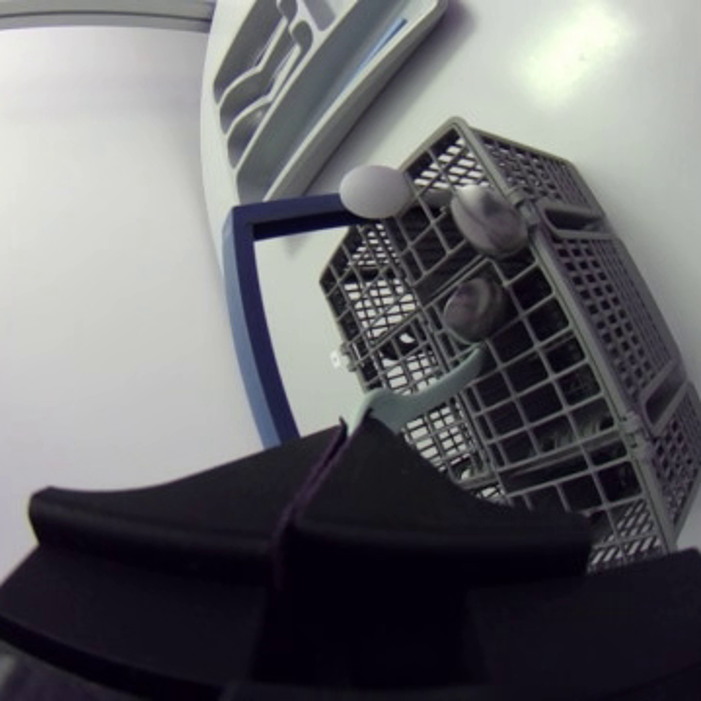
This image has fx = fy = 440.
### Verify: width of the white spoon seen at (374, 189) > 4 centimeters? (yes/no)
no

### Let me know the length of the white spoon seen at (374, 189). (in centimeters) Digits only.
4

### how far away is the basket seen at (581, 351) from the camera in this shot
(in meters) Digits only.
0.16

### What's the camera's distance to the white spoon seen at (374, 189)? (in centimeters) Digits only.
21

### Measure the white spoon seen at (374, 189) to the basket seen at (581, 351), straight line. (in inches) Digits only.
5

